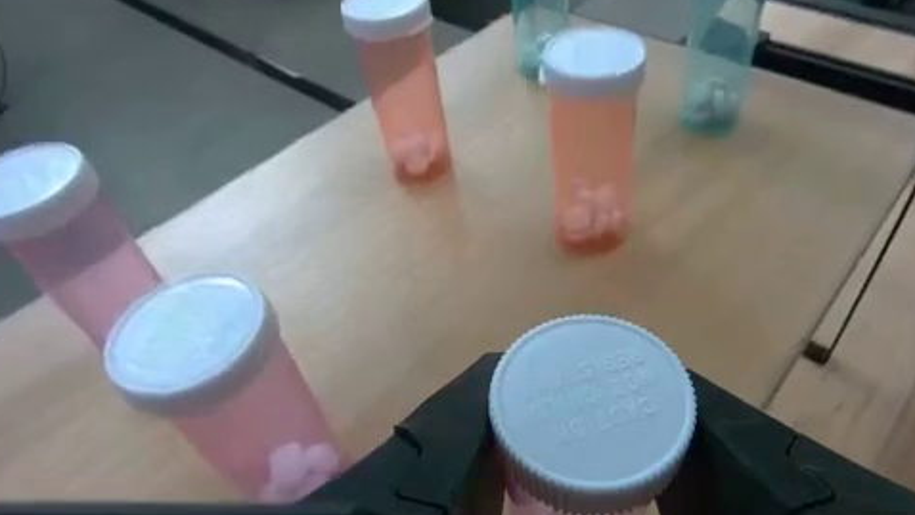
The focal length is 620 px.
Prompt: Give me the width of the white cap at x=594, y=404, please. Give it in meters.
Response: My estimate is 0.03 meters.

